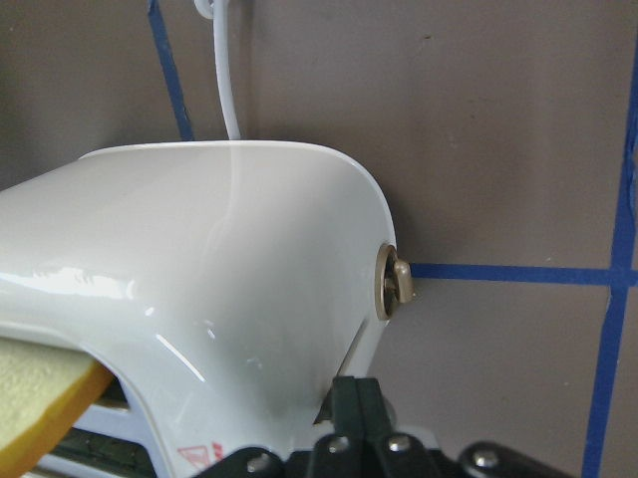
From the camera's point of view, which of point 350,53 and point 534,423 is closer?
point 350,53

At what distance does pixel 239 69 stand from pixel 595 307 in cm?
23.6

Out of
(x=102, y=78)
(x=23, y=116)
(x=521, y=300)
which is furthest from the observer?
(x=23, y=116)

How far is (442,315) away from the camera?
0.286 meters

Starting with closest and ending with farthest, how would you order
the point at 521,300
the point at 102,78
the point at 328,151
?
the point at 328,151
the point at 521,300
the point at 102,78

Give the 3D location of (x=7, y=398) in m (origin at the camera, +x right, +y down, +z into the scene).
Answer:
(-0.105, 0.054, 0.151)

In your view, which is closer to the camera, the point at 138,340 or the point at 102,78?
the point at 138,340

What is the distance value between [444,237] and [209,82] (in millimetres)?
163

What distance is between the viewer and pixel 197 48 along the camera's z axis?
262 mm

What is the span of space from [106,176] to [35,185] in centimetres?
3.9

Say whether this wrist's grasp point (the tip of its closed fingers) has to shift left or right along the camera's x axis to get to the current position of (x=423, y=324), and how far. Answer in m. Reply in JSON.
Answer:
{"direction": "right", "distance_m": 0.052}

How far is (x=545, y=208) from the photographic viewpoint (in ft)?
0.775

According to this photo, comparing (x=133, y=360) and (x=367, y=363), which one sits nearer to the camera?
(x=133, y=360)

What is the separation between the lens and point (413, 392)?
0.321m

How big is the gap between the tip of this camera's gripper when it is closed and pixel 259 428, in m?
0.035

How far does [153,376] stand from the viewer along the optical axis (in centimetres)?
13.9

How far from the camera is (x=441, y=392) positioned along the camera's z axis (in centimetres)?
31.3

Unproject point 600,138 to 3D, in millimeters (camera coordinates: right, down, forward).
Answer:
(128, -45, 214)

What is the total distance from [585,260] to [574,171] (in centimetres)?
5.0

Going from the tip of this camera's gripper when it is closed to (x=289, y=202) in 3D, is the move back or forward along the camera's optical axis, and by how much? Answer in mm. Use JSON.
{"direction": "forward", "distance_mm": 27}

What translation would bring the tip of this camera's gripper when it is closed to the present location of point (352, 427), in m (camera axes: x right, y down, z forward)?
(-0.003, -0.008, -0.036)

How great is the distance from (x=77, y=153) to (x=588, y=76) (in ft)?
1.054

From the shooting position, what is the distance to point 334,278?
187 mm

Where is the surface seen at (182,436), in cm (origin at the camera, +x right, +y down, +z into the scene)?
(-4.5, 6.4, 14.6)

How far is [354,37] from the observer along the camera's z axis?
23.1cm

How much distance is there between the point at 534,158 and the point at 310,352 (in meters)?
0.148

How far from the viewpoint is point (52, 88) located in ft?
1.021
